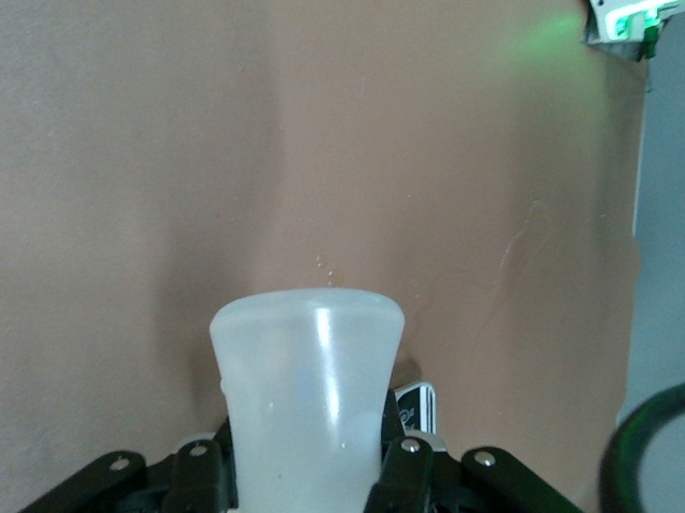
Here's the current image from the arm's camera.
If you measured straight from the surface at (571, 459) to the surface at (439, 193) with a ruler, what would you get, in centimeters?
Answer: 47.2 cm.
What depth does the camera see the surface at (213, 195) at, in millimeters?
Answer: 245 mm.
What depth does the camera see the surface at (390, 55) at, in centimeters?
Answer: 31.1 cm.
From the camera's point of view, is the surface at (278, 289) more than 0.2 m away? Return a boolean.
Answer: True
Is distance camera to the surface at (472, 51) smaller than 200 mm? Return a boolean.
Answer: False
